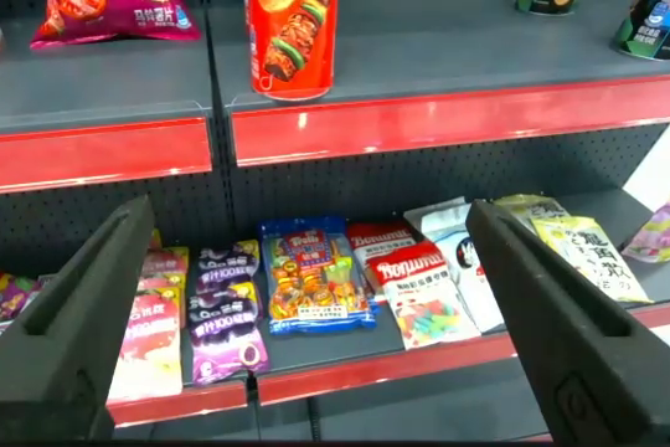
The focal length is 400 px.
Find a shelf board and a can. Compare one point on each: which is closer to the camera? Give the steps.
Shelf board: pixel (490, 73), depth ≈ 32.8 cm
Can: pixel (292, 24), depth ≈ 26.6 cm
Depths: 26.6 < 32.8
Answer: can
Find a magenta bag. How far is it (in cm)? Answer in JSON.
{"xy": [82, 20], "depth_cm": 39.3}
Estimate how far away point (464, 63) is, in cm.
34.6
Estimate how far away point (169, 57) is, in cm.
37.5
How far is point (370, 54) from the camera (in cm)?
36.5
